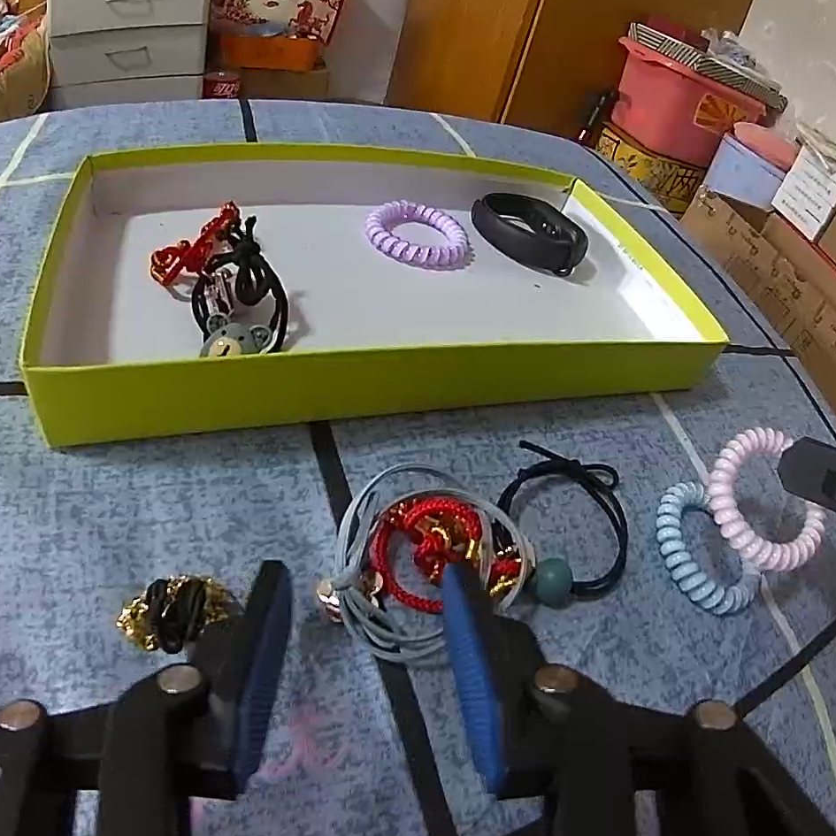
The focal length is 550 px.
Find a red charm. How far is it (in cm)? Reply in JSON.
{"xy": [178, 258], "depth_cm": 19.4}
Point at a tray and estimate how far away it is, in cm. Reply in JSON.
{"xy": [320, 195], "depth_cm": 26.0}
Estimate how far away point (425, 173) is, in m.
0.27
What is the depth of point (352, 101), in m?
1.61
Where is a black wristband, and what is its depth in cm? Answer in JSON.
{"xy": [547, 242], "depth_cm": 24.8}
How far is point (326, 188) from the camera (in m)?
0.26
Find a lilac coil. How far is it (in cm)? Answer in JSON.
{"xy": [384, 218], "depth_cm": 25.2}
